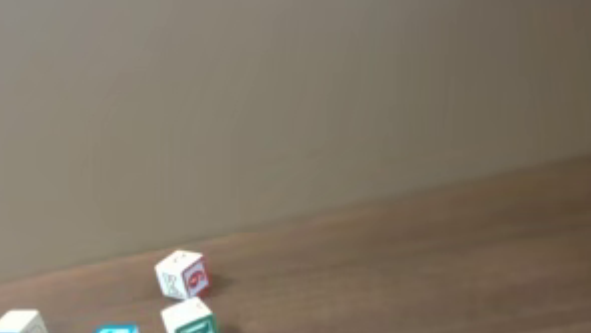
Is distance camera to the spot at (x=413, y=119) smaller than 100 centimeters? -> Yes
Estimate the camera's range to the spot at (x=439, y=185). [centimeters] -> Approx. 65.1 centimeters
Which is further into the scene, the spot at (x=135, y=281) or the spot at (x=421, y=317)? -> The spot at (x=135, y=281)
